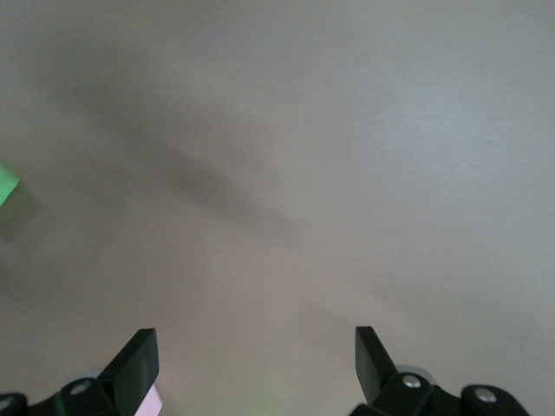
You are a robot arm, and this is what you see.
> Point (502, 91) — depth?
0.282 metres
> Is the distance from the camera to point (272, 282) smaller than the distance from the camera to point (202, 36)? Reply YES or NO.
NO
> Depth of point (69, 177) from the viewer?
0.328 metres
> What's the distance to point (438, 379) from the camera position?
0.373 metres
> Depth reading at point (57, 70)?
0.298 metres
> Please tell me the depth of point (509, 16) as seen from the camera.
0.266 metres
